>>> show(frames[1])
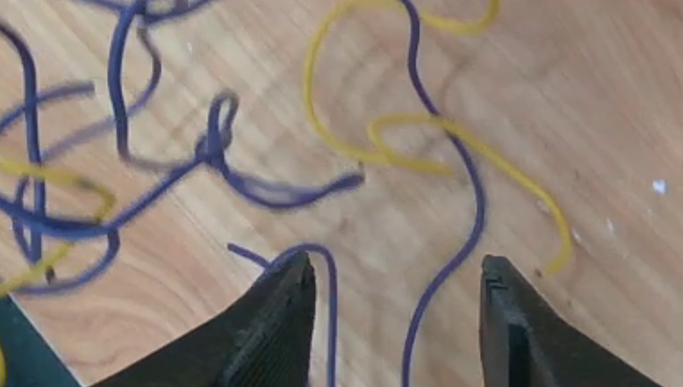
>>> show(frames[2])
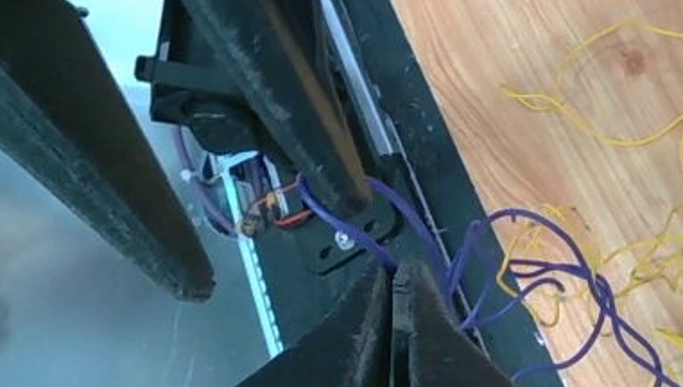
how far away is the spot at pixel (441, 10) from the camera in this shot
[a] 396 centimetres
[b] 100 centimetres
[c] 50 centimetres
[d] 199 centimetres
[c]
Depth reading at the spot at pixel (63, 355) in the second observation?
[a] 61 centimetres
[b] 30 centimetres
[a]
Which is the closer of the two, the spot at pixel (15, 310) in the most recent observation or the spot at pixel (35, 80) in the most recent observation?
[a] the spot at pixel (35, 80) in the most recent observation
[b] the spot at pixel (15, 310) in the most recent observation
[a]
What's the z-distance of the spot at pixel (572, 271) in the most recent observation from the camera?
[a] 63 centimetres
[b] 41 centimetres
[b]
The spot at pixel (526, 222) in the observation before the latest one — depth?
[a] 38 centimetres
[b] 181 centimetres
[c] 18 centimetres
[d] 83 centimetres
[c]
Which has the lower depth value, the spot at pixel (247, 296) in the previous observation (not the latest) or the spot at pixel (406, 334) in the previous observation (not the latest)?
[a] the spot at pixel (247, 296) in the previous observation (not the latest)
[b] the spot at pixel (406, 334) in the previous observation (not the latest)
[a]
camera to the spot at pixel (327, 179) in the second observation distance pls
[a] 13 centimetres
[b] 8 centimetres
[a]
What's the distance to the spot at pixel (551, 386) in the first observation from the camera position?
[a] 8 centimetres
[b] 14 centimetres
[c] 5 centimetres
[a]
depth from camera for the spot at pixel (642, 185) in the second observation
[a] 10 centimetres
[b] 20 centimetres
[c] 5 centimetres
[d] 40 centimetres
[d]
